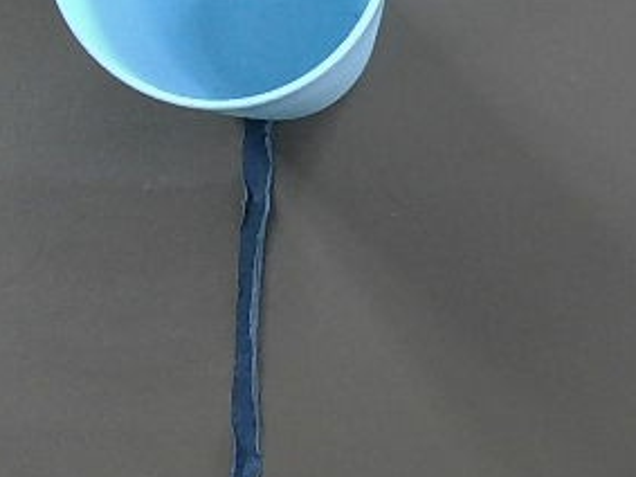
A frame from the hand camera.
The distance from the camera to the spot at pixel (169,453) is 31.4 centimeters.
Along the camera's viewing axis, the spot at pixel (340,311) is 31.0 centimeters out.
The spot at pixel (221,228) lies at roughly 31.6 centimeters from the camera.
The distance between the lens and the spot at pixel (405,52) is 31.1 centimeters.
Relative to the camera, the spot at pixel (210,381) sits at a depth of 31.4 centimeters.
The vector from the spot at pixel (82,444) to the spot at pixel (571,356) has a length of 14.9 centimeters.
